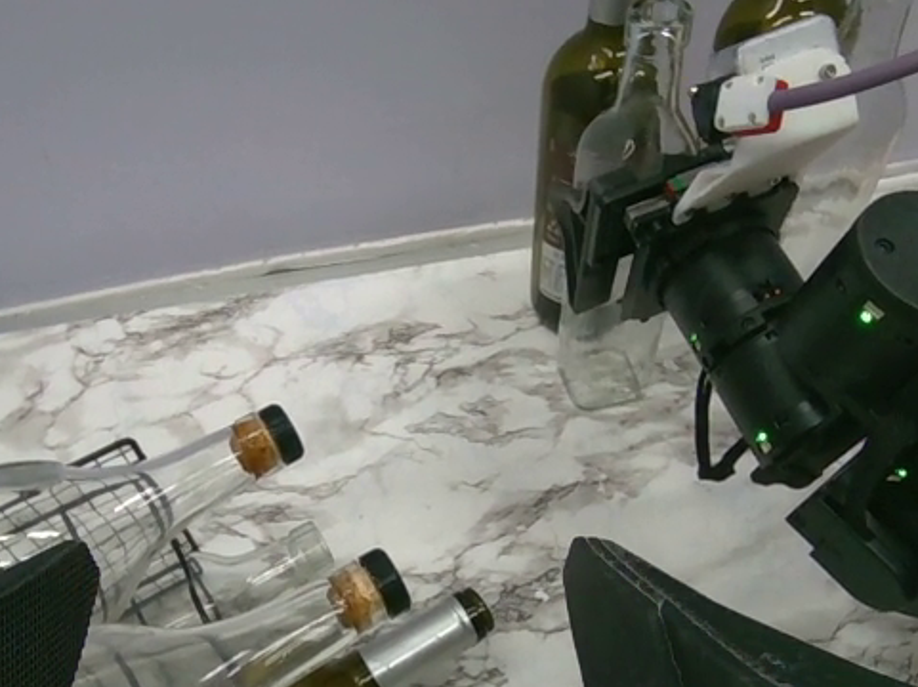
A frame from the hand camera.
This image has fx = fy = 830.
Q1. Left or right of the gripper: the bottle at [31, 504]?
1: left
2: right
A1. 1

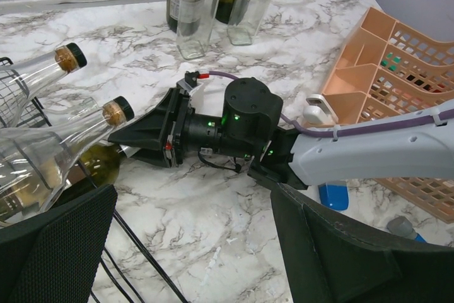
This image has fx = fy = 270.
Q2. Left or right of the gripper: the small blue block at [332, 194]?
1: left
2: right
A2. 2

